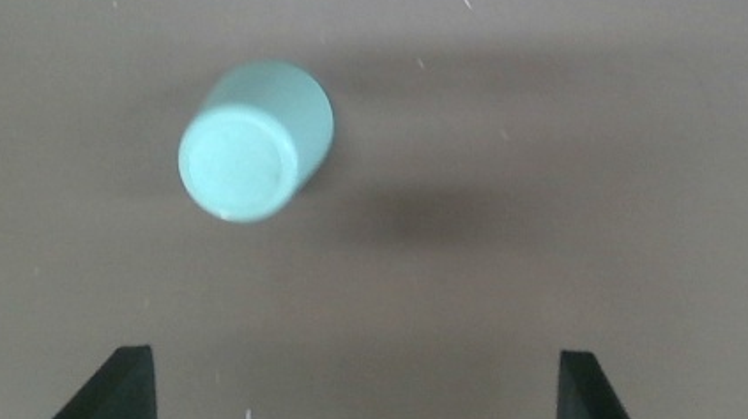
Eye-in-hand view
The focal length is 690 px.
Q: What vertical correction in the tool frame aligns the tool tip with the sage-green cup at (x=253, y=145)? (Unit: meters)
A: Up by 0.029m.
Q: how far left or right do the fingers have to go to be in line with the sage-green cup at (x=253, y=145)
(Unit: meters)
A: Left by 0.059m.
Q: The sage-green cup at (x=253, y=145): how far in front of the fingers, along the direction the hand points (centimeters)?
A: 15.4cm.
